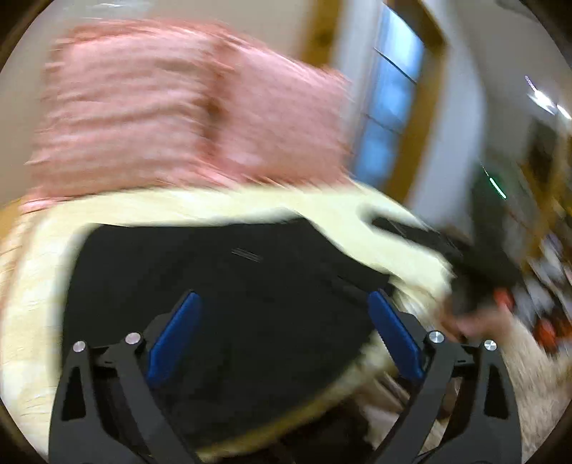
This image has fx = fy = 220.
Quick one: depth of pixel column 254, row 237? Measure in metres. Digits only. 0.311
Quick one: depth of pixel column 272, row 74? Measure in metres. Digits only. 0.463
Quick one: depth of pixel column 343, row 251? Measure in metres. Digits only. 0.343
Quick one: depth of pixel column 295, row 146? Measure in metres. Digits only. 0.549
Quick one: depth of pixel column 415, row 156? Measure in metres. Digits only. 1.624
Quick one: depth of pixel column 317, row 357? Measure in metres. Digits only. 0.176
